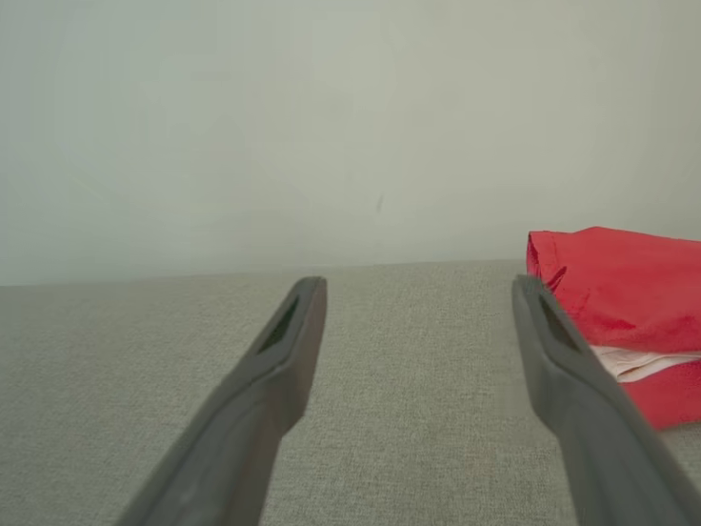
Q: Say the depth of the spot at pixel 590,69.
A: The depth at the spot at pixel 590,69 is 406 mm.
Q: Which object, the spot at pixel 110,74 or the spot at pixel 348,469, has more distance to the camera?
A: Comparing the spot at pixel 348,469 and the spot at pixel 110,74, the more distant object is the spot at pixel 110,74.
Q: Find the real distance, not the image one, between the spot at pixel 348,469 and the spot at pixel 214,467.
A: The spot at pixel 348,469 and the spot at pixel 214,467 sit about 187 mm from each other.
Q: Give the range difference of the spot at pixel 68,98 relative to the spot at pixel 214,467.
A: From the camera, the spot at pixel 68,98 is more distant than the spot at pixel 214,467 by 502 mm.
